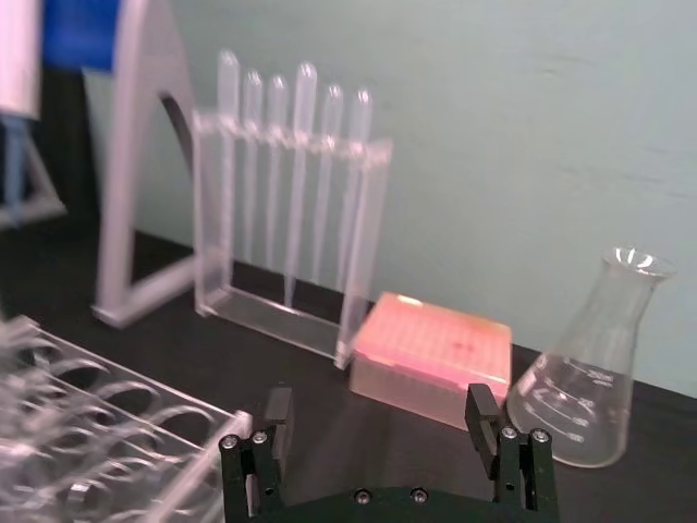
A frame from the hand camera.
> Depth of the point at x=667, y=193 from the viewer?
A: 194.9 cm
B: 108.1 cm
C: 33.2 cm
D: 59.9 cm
D
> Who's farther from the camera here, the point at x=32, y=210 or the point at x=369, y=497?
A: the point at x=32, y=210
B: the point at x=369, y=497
A
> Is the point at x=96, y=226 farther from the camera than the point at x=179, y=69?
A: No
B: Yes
B
